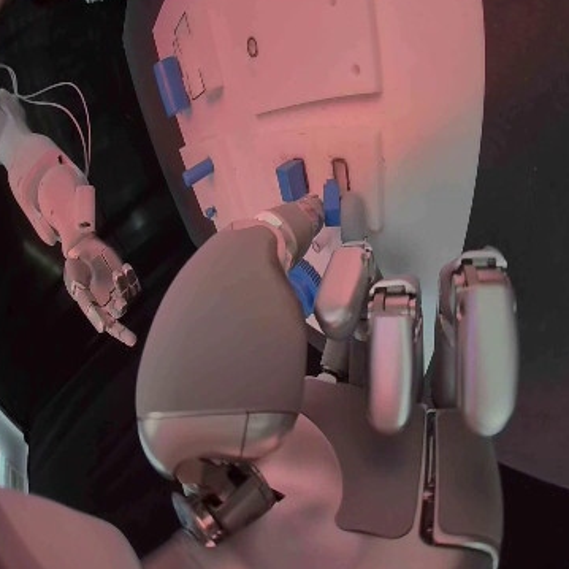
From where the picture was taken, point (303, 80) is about 104 mm away.
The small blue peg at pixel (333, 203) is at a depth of 124 mm.
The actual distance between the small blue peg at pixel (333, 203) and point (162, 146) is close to 515 mm.
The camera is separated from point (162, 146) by 445 mm.
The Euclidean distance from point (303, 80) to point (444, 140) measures 84 mm.
